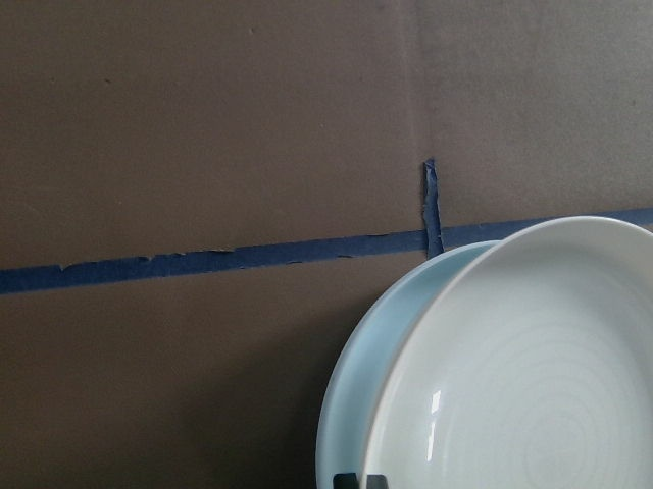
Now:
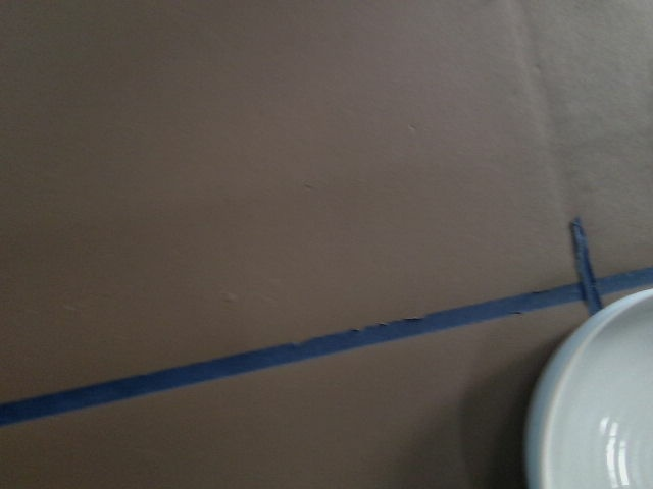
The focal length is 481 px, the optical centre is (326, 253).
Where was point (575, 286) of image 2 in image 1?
[418, 234]
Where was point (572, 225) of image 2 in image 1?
[425, 166]
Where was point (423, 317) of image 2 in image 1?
[232, 249]
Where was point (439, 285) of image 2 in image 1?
[256, 215]
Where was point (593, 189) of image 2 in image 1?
[454, 130]
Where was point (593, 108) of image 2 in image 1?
[467, 39]
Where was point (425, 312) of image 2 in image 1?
[236, 244]
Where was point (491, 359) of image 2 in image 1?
[308, 306]
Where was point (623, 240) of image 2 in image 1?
[480, 192]
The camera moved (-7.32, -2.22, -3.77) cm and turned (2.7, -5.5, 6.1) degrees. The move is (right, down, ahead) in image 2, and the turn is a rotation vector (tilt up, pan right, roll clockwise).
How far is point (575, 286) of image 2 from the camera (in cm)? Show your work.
Same point in image 1: (418, 234)
Lens distortion: small
With the camera's turn undone = (418, 234) rotated by (-2.7, 5.5, -6.1) degrees = (465, 244)
Shift in x = 465 - 575 = -110 px
Pixels from centre = 465 - 326 = 139 px
Depth = (focal length · move right - pixels from centre · move ahead) / shift = (481 · (-7.32) - 139 · (-3.77)) / (-110) = (-3520.92 - (-524.03)) / (-110) = -2996.89 / (-110) = 27.2 cm
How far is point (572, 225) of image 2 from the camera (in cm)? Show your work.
Same point in image 1: (425, 166)
Lens distortion: small
With the camera's turn undone = (425, 166) rotated by (-2.7, 5.5, -6.1) degrees = (464, 175)
Shift in x = 464 - 572 = -108 px
Pixels from centre = 464 - 326 = 138 px
Depth = (focal length · move right - pixels from centre · move ahead) / shift = (481 · (-7.32) - 138 · (-3.77)) / (-108) = (-3520.92 - (-520.26)) / (-108) = -3000.66 / (-108) = 27.8 cm
